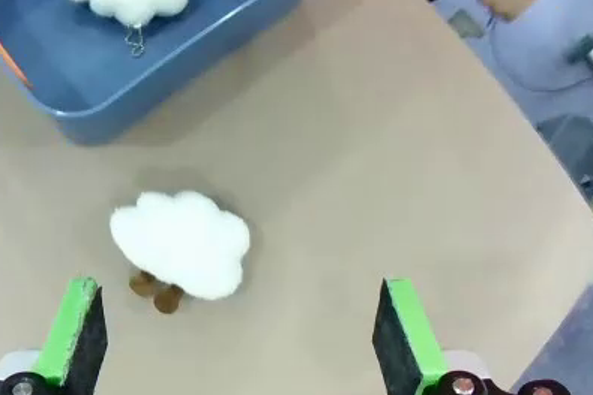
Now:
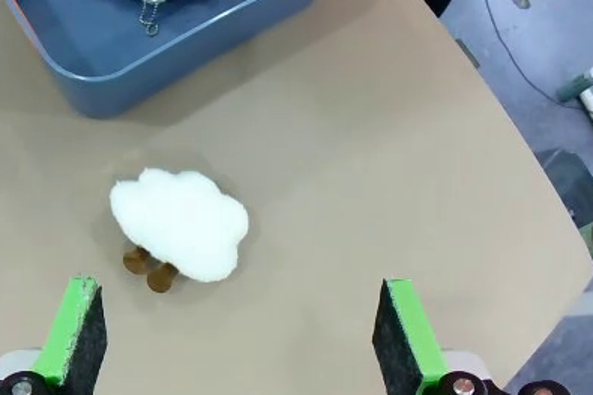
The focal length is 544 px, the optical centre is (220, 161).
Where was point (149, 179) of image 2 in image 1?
[146, 204]
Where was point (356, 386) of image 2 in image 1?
[373, 387]
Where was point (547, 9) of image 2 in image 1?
out of view
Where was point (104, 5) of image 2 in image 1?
[87, 30]
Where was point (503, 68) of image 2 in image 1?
[506, 35]
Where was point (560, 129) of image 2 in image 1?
[569, 93]
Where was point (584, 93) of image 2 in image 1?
[591, 53]
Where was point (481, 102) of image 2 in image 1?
[479, 87]
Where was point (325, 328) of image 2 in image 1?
[337, 332]
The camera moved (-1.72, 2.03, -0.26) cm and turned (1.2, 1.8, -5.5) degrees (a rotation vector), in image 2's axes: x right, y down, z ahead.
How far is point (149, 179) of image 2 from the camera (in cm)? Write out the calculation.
Same point in image 1: (146, 204)
Lens distortion: small
Corrected for the turn = (146, 204) rotated by (-1.2, -1.8, 5.5) degrees = (124, 208)
Shift in y = 208 − 179 = 29 px
Pixels from centre = 208 − 161 = 47 px
Depth = (focal length × move down − pixels from centre × move ahead) / shift = (544 × 2.03 − 47 × (-0.26)) / 29 = (1104.32 − (-12.22)) / 29 = 1116.54 / 29 = 38.5 cm
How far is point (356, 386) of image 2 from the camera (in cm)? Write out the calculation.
Same point in image 1: (373, 387)
Lens distortion: too large to triangulate
Depth ≈ 41.0 cm
